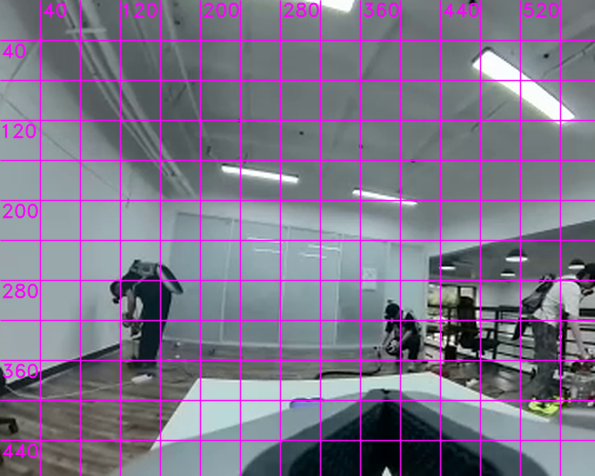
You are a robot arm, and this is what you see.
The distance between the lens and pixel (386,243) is 527 centimeters.
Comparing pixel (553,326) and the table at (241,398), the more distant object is pixel (553,326).
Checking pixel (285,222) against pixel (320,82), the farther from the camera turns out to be pixel (285,222).
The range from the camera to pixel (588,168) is 183 centimeters.
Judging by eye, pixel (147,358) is 293 centimeters from the camera.
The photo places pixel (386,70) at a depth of 278 centimeters.
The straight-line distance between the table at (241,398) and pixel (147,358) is 293 centimeters.
